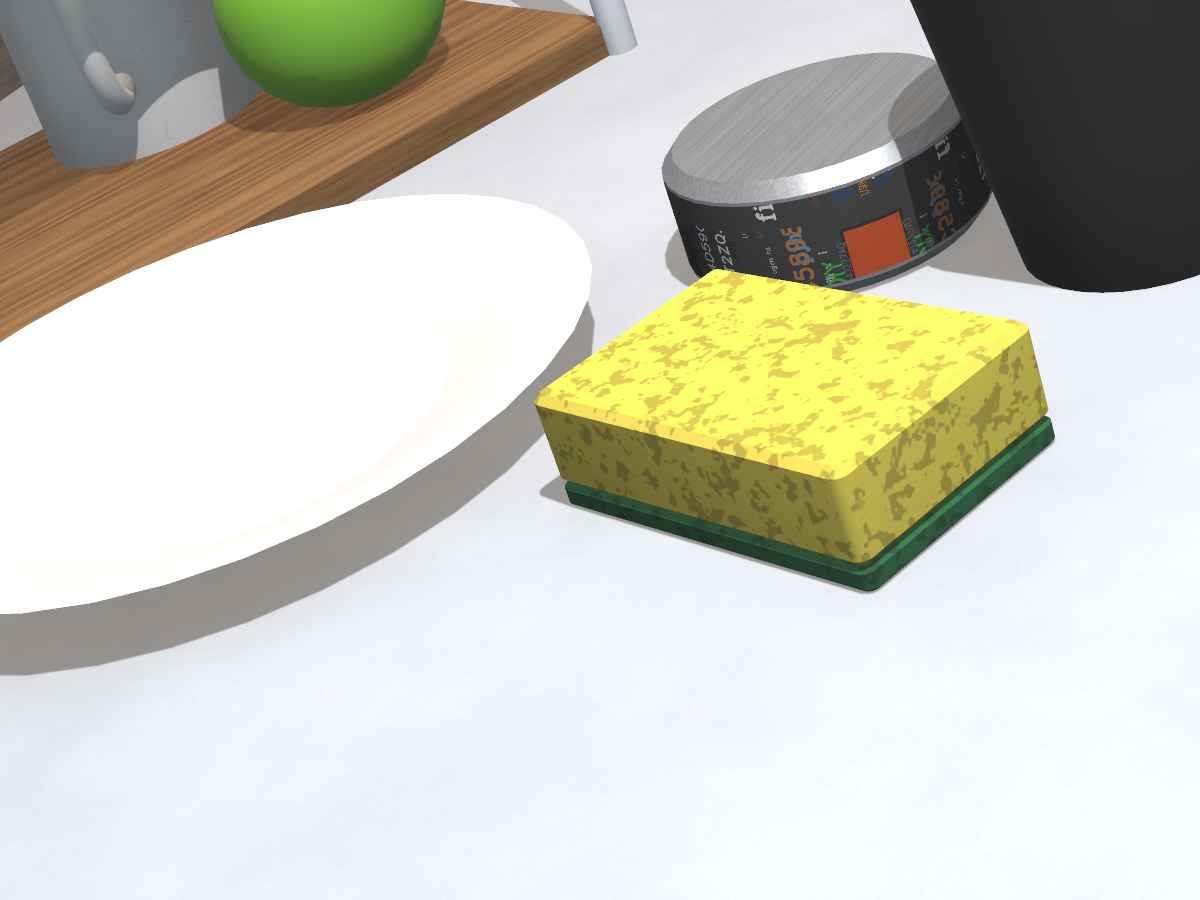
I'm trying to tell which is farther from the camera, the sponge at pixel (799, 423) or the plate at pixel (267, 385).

the plate

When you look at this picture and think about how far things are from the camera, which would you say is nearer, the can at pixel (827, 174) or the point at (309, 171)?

the can at pixel (827, 174)

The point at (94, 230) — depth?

approximately 80.4 cm

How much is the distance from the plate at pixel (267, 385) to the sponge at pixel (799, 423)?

approximately 21.6 cm

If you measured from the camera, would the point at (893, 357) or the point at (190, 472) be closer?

the point at (893, 357)

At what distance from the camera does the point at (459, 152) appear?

approximately 79.6 cm

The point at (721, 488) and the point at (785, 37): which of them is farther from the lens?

the point at (785, 37)

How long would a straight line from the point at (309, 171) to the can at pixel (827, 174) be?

approximately 24.6 cm

